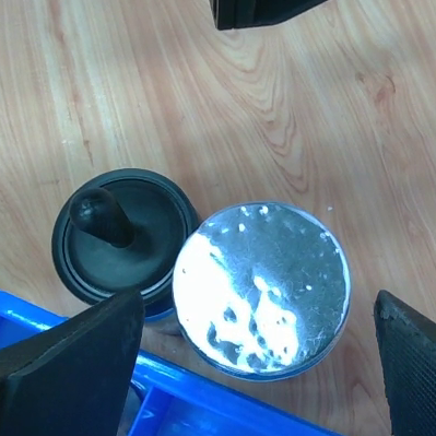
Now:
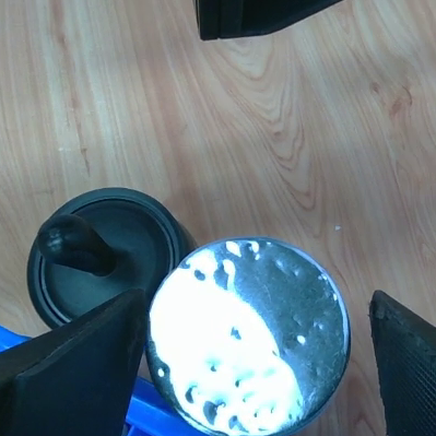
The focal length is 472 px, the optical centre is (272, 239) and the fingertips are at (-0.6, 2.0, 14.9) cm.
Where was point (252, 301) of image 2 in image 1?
[265, 256]
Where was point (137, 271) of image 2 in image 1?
[152, 243]
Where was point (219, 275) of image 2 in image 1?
[235, 235]
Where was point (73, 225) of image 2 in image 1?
[102, 197]
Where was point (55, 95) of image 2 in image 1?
[56, 90]
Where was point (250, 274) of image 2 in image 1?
[262, 234]
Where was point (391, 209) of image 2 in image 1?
[379, 189]
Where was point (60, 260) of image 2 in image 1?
[90, 229]
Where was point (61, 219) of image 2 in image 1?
[91, 191]
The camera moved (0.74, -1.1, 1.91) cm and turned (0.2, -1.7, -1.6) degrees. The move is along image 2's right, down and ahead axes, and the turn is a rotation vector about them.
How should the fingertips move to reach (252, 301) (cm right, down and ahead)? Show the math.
Match in image 1: (265, 256)
Lens distortion: small
With the camera's turn undone = (265, 256) rotated by (-0.2, 1.7, 1.6) degrees = (279, 258)
Shift in y = 258 - 301 = -43 px
Pixels from centre = 258 - 239 = 19 px
Depth = (focal length * move down - pixels from centre * move ahead) / shift = (472 * (-1.1) - 19 * 1.91) / (-43) = (-519.2 - 36.29) / (-43) = -555.49 / (-43) = 12.9 cm
Right of the camera = (x - centre x) * depth / focal length = (252 - 272) * 12.9 / 472 = -0.5 cm
Down from the camera = (y - centre y) * depth / focal length = (301 - 239) * 12.9 / 472 = 1.7 cm
From the fingertips = (right, down, depth) - fingertips = (-0.5, 1.7, 12.9) - (-0.6, 2.0, 14.9) = (0.1, -0.3, -2.0) cm
Is that point where the fingertips would close? maybe
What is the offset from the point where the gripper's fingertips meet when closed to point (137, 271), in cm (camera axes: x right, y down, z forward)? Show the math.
Match in image 1: (152, 243)
Lens distortion: small
With the camera's turn undone = (152, 243) rotated by (-0.2, 1.7, 1.6) degrees = (167, 241)
Shift in x = 167 - 137 = 30 px
Pixels from centre = 167 - 272 = -105 px
Depth = (focal length * move right - pixels from centre * move ahead) / shift = (472 * 0.74 - (-105) * 1.91) / 30 = (349.28 - (-200.55)) / 30 = 549.83 / 30 = 18.3 cm
Right of the camera = (x - centre x) * depth / focal length = (137 - 272) * 18.3 / 472 = -5.2 cm
Down from the camera = (y - centre y) * depth / focal length = (271 - 239) * 18.3 / 472 = 1.2 cm
From the fingertips = (right, down, depth) - fingertips = (-5.2, 1.2, 18.3) - (-0.6, 2.0, 14.9) = (-4.6, -0.8, 3.4) cm
Is that point where the fingertips would close? no
